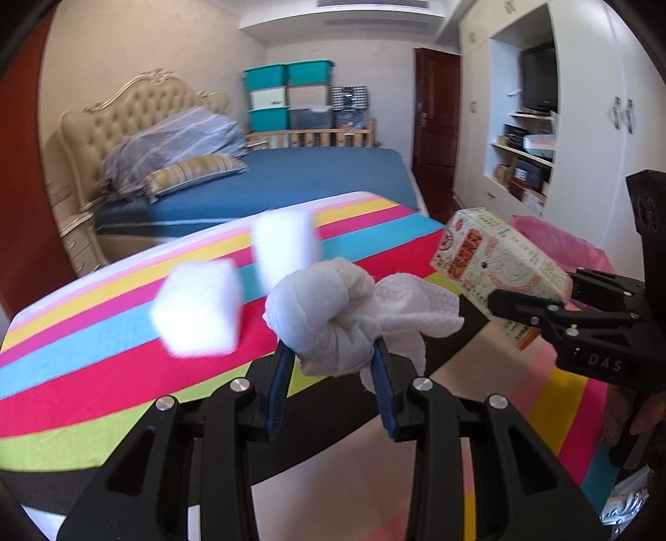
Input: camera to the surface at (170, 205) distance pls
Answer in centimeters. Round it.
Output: 99
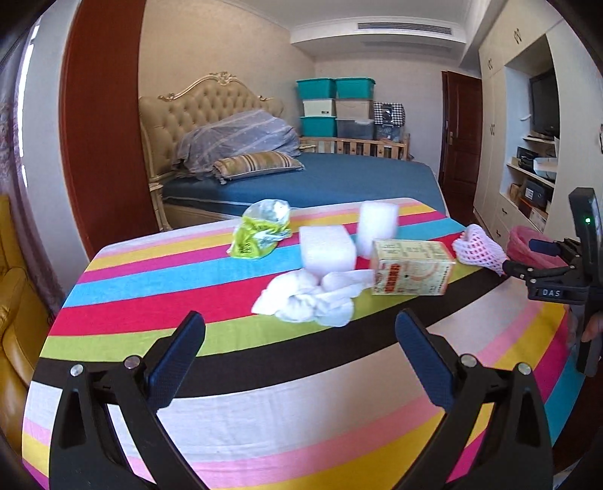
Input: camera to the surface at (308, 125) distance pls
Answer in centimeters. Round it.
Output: 330
